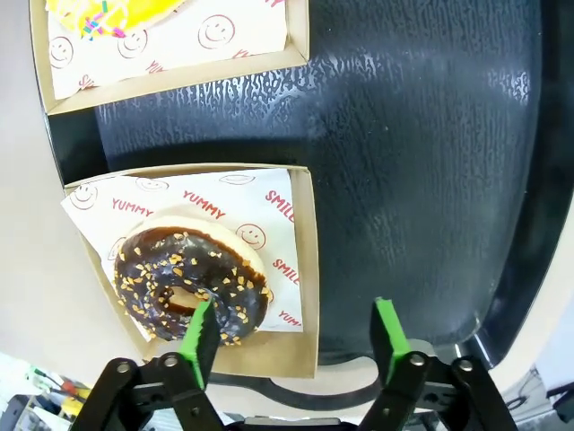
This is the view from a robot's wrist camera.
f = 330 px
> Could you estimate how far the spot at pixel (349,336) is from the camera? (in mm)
223 mm
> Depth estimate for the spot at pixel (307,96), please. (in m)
0.145 m
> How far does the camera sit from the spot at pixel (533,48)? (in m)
0.119 m
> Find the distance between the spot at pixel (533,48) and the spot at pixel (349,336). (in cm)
22.0 cm
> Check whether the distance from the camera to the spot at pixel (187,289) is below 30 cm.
yes
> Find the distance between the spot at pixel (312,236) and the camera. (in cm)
16.2 cm
